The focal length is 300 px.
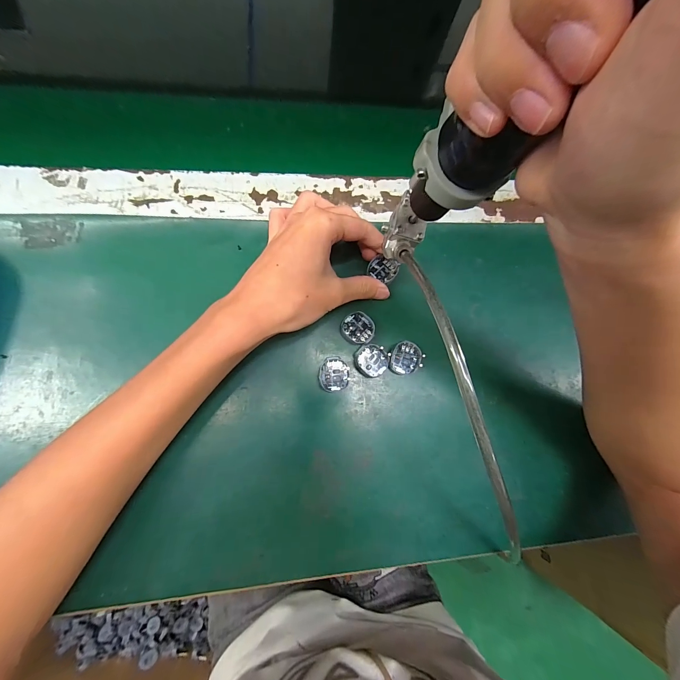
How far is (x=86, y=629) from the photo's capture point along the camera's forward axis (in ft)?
2.033

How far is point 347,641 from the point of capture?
320mm

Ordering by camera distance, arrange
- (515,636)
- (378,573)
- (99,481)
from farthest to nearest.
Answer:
(515,636) > (378,573) > (99,481)

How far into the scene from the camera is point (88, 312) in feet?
0.782

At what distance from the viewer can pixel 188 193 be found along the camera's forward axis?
264 millimetres

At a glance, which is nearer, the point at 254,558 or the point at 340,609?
the point at 254,558

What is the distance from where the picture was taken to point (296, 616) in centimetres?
34.6

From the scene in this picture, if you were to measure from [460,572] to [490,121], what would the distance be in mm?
1319

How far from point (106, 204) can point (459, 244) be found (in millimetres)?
316

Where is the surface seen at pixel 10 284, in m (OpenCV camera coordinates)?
(-0.259, -0.044, 0.233)

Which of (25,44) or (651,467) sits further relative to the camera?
(25,44)

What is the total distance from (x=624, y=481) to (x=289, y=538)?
0.256 m

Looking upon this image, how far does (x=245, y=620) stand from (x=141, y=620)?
39.5cm

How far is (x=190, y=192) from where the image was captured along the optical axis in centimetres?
26.4

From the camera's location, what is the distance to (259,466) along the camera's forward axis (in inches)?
9.18

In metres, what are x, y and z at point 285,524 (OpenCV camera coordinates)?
(-0.042, 0.142, 0.228)

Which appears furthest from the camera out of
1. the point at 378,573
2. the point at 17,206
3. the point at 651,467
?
the point at 378,573

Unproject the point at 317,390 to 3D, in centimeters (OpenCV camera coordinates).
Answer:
(-1.9, 4.3, 24.9)

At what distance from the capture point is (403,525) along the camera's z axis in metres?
0.238

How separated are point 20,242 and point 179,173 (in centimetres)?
13.4

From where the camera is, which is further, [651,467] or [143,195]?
[143,195]

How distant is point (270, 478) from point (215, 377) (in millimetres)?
96

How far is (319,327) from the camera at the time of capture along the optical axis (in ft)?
0.837
